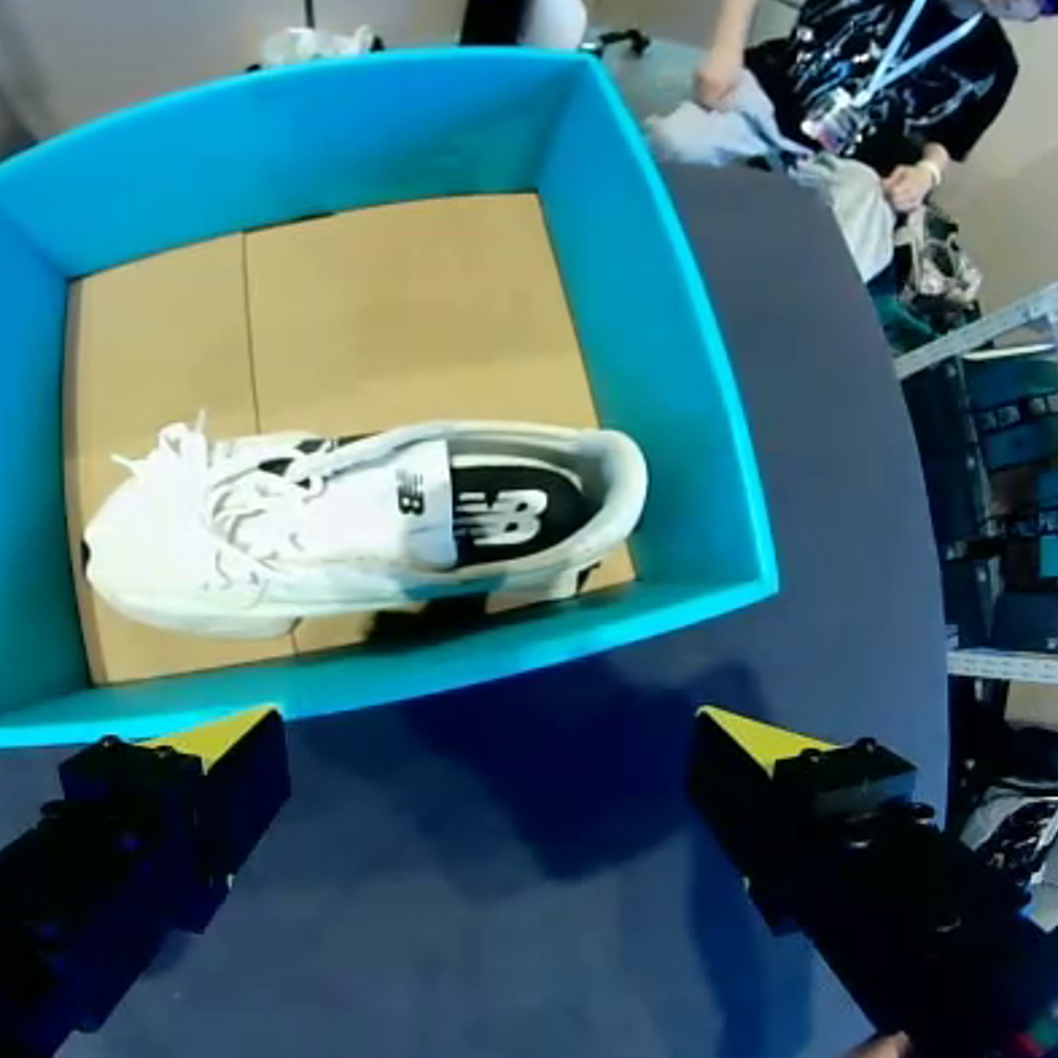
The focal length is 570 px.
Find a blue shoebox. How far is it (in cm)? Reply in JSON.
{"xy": [251, 152], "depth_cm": 26.0}
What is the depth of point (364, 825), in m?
0.306
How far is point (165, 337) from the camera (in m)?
0.316
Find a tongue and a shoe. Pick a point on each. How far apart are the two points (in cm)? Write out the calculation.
Tongue: at (383, 510), depth ≈ 22.7 cm
Shoe: at (246, 537), depth ≈ 23.4 cm
Offset across the image ≈ 6.5 cm
Depth offset = 23.4 - 22.7 = 0.7 cm
Distance = √(offset across the image² + depth offset²) = √(6.5² + 0.7²) = 6.5 cm
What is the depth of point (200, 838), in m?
0.068
